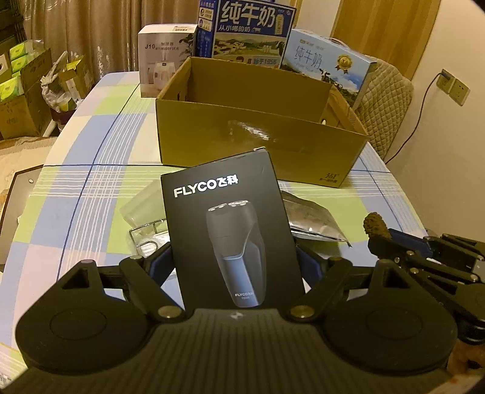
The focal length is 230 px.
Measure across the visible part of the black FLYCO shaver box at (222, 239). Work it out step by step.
Real span ≈ 7.2 cm
Opposite edges: (172, 251), (288, 224)
Apparent span = sqrt((288 - 172)^2 + (251 - 224)^2) = 119 px
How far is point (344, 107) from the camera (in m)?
0.392
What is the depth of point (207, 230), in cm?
13.3
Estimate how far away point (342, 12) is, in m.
0.526
